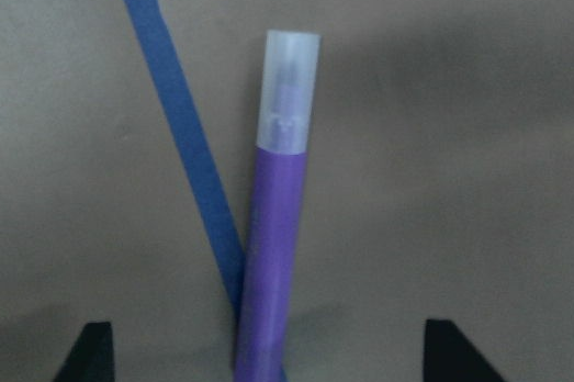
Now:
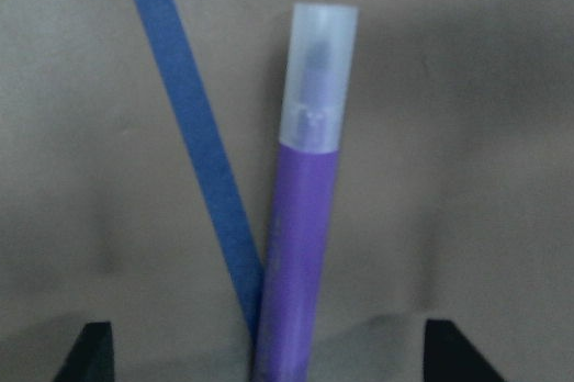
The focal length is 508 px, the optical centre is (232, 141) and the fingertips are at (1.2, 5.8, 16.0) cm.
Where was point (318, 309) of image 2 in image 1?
[293, 291]
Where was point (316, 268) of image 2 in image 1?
[291, 254]
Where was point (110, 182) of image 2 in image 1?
[111, 181]
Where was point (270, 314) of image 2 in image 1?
[251, 295]
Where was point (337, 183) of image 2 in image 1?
[306, 181]
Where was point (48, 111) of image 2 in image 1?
[59, 120]
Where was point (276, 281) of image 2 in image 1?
[255, 265]
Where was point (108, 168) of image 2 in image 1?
[110, 169]
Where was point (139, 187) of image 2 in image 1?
[137, 185]
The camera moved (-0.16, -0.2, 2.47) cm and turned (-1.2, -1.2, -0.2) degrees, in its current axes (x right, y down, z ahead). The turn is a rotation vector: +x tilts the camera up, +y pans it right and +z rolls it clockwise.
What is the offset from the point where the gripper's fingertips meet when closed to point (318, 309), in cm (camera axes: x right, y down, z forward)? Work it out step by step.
Same point in image 1: (293, 291)
Lens distortion: small
Without the rotation = (293, 291) rotated by (1.2, 1.2, 0.2) degrees = (303, 280)
Shift in y = 280 - 309 = -29 px
Pixels from centre = 280 - 141 = 139 px
Depth = (focal length · move down - pixels from centre · move ahead) / shift = (508 · (-0.2) - 139 · 2.47) / (-29) = (-101.6 - 343.33) / (-29) = -444.93 / (-29) = 15.3 cm
Right of the camera = (x - centre x) · depth / focal length = (318 - 232) · 15.3 / 508 = 2.6 cm
Down from the camera = (y - centre y) · depth / focal length = (309 - 141) · 15.3 / 508 = 5.1 cm
Offset = (right, down, depth) - fingertips = (2.6, 5.1, 15.3) - (1.2, 5.8, 16.0) = (1.4, -0.7, -0.7) cm
If I closed now, would that point be between the fingertips? yes
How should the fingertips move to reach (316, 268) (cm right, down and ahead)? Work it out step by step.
Same point in image 1: (291, 254)
Lens distortion: small
Without the rotation = (291, 254) rotated by (1.2, 1.2, 0.2) degrees = (301, 243)
Shift in y = 243 - 268 = -25 px
Pixels from centre = 243 - 141 = 102 px
Depth = (focal length · move down - pixels from centre · move ahead) / shift = (508 · (-0.2) - 102 · 2.47) / (-25) = (-101.6 - 251.94) / (-25) = -353.54 / (-25) = 14.1 cm
Right of the camera = (x - centre x) · depth / focal length = (316 - 232) · 14.1 / 508 = 2.3 cm
Down from the camera = (y - centre y) · depth / focal length = (268 - 141) · 14.1 / 508 = 3.5 cm
Offset = (right, down, depth) - fingertips = (2.3, 3.5, 14.1) - (1.2, 5.8, 16.0) = (1.1, -2.3, -1.9) cm
If I closed now, would that point be between the fingertips? no
